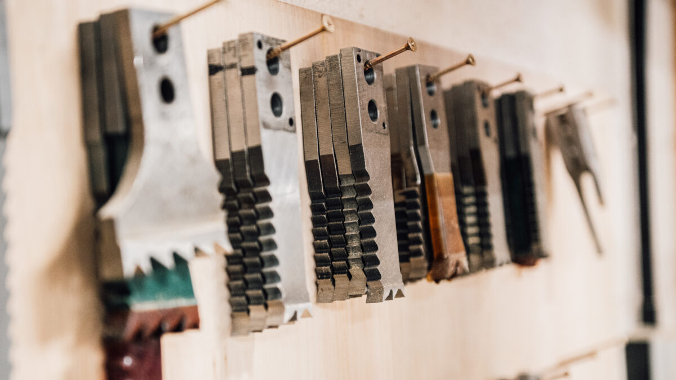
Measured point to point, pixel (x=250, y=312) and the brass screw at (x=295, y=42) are 12.5 centimeters apart.
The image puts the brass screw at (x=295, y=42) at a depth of 40.5 centimeters.
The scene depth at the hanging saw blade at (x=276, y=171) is 40.3 centimeters.
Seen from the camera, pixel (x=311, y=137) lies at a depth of 43.7 centimeters.
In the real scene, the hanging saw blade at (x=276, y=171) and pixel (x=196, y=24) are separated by 8.0 centimeters, point to point.
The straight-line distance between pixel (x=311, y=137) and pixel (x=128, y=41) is 11.4 centimeters.
